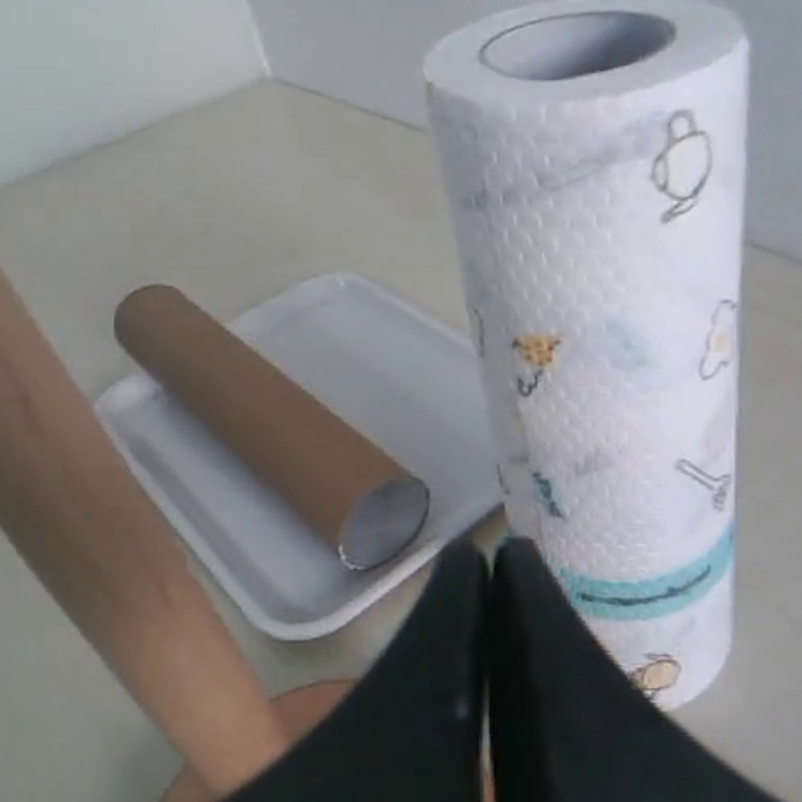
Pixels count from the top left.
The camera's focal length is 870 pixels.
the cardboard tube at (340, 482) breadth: 0.047 meters
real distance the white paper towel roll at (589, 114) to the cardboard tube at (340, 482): 0.246 meters
